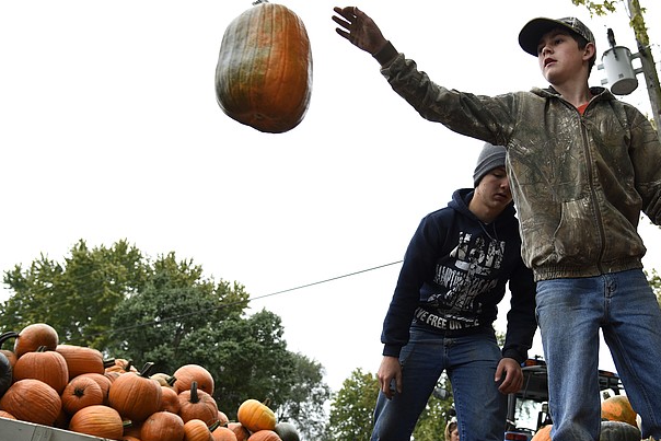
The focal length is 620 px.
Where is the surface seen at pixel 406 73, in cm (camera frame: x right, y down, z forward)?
(30, -59, 248)

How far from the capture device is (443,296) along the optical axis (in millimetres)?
3063

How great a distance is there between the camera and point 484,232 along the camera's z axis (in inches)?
121

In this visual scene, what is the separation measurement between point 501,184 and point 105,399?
381cm

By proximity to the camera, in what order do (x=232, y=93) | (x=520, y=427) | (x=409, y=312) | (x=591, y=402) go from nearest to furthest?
(x=591, y=402) → (x=232, y=93) → (x=409, y=312) → (x=520, y=427)

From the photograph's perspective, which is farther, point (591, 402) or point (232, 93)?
point (232, 93)

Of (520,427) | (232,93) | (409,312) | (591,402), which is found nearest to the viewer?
(591,402)

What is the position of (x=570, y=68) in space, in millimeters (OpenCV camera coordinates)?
(1040, -659, 2645)

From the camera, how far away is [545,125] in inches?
98.7

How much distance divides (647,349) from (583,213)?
1.71 feet

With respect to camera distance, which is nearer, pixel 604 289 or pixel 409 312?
pixel 604 289

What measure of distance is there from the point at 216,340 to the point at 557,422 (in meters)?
24.7

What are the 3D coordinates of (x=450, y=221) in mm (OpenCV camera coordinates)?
(601, 5, 3093)

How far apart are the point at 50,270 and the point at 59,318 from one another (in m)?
3.05

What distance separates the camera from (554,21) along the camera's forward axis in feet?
8.62

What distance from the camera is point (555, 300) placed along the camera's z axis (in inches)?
86.1

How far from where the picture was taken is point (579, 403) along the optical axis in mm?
1987

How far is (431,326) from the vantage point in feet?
10.1

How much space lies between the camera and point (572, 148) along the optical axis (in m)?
2.40

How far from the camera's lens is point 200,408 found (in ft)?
18.7

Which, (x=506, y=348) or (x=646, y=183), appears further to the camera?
(x=506, y=348)

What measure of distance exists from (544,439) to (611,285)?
1637 mm

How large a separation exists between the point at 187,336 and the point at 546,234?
24.6 m
